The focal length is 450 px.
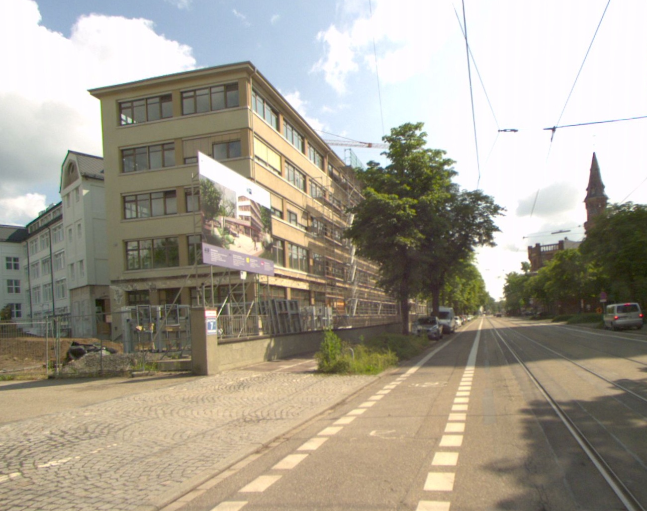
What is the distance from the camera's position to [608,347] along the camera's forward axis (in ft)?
53.0

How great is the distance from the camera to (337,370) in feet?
43.4

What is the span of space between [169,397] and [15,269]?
88.8 meters

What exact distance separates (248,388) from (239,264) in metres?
6.23

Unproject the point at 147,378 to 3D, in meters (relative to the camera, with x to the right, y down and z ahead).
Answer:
(-5.10, 3.68, 13.84)

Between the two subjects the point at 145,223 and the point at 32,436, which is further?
the point at 145,223

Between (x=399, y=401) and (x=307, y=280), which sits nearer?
(x=399, y=401)

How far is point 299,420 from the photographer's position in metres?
7.89

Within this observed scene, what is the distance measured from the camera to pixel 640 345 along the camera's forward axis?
16.6 metres

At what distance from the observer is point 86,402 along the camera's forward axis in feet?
33.8

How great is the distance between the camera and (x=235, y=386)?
11.9m

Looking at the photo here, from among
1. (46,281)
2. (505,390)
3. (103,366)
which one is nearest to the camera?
(505,390)

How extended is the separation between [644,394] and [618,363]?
201 inches

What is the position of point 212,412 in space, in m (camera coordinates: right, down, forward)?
(-2.13, 3.10, 8.92)

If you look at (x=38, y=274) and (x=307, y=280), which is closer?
(x=307, y=280)

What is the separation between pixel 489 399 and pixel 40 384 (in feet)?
44.1

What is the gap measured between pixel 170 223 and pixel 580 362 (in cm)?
3345

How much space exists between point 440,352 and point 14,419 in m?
14.2

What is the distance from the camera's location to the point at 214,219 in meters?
15.5

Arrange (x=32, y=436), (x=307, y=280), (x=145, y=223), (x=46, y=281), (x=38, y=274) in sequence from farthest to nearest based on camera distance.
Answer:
(x=38, y=274) > (x=46, y=281) > (x=307, y=280) > (x=145, y=223) > (x=32, y=436)

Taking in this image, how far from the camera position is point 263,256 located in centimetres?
1864

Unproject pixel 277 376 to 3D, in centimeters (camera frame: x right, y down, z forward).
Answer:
(-131, 365, 1356)

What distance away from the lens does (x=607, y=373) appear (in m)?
9.74
